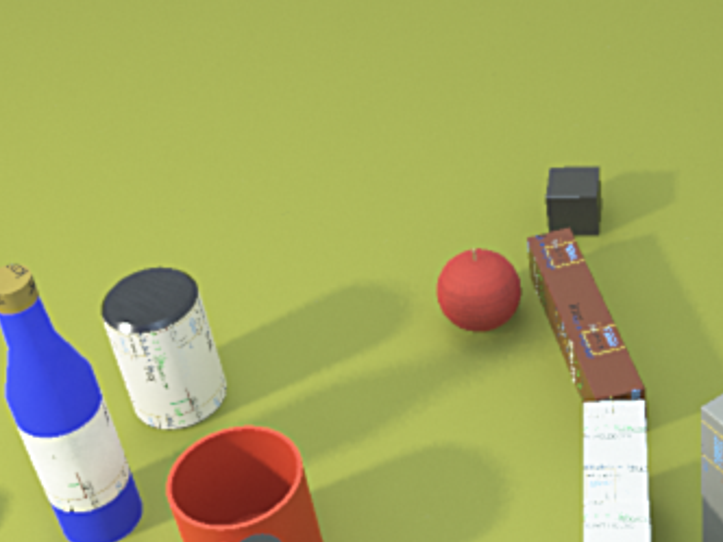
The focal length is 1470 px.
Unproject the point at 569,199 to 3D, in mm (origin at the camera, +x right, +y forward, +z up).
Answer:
(176, 1238, 61)

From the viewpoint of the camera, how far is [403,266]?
1268 mm

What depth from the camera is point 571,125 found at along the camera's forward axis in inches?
54.79

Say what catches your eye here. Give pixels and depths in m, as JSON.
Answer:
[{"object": "mug", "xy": [240, 493], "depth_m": 1.058}, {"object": "box", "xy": [582, 321], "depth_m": 1.114}, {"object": "cube", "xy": [573, 201], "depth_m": 1.239}]

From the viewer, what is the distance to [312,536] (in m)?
1.005

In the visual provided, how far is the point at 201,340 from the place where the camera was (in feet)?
3.684

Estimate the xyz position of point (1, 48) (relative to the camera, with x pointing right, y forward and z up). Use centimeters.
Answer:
(-40.2, 166.8, 24.8)

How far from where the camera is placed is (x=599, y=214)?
4.157 feet

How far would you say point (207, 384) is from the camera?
3.754ft

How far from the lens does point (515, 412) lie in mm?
1115

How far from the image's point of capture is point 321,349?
1.204 m
